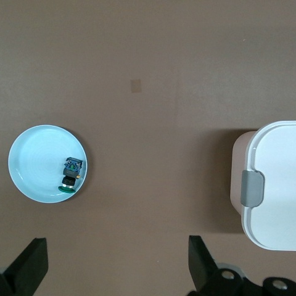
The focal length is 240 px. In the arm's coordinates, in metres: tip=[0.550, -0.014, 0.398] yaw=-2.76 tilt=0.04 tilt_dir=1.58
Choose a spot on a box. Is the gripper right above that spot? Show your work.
Box: pixel (286, 210)
Going straight down, the gripper lands at: (132, 155)
Error right in the picture: about 0.277 m
Error up in the picture: about -0.084 m
Picture right, in the arm's axes = (cos(yaw), sin(yaw)) = (cos(-2.76), sin(-2.76)) = (-0.928, -0.372)
Picture up, in the arm's axes = (-sin(yaw), cos(yaw)) = (0.372, -0.928)
Move = error right * picture right + error up * picture up = 0.277 * (-0.928, -0.372) + (-0.084) * (0.372, -0.928) = (-0.288, -0.025) m
New position = tip + move = (0.550, -0.014) + (-0.288, -0.025) = (0.262, -0.039) m
Length of the move = sqrt((-0.288)^2 + (-0.025)^2) = 0.289 m
Lined up (within 0.02 m)? 0.289 >= 0.02, so no
